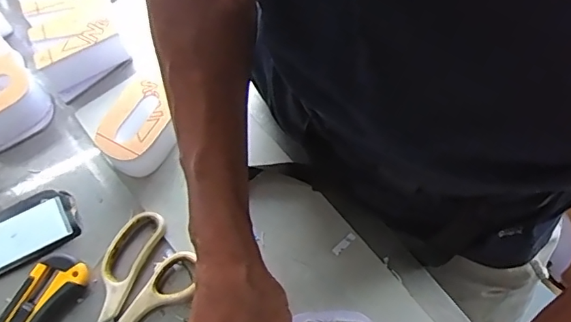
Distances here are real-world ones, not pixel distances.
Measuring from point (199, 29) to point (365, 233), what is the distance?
237mm

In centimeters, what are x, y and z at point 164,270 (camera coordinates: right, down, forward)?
(-10.7, 9.7, 43.5)

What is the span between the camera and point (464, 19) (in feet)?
0.782

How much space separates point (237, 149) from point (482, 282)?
0.301 meters

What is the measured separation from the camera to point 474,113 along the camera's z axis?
0.837 feet

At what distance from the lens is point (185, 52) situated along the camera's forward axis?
32.9 cm

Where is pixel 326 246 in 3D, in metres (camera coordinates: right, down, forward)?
(0.038, 0.079, 0.443)

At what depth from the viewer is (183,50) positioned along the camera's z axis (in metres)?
0.329

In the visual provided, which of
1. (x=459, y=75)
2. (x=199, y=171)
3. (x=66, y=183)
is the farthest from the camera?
(x=66, y=183)

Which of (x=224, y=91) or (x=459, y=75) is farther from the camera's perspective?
(x=224, y=91)

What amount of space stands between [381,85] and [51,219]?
341 millimetres

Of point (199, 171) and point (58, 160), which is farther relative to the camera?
point (58, 160)

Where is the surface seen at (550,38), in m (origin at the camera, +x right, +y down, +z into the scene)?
(0.126, -0.059, 0.224)

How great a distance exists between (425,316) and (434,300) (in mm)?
31

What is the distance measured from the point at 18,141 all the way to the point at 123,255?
16.1 cm

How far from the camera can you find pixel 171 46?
0.332 m

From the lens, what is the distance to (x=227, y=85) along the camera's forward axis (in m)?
0.341

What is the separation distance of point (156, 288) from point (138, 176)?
0.360 feet

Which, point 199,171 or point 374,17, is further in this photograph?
point 199,171

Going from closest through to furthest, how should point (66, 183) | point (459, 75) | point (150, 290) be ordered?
point (459, 75) → point (150, 290) → point (66, 183)

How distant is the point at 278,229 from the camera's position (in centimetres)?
44.8

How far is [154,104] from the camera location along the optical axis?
1.527 feet

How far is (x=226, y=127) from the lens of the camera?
341 millimetres
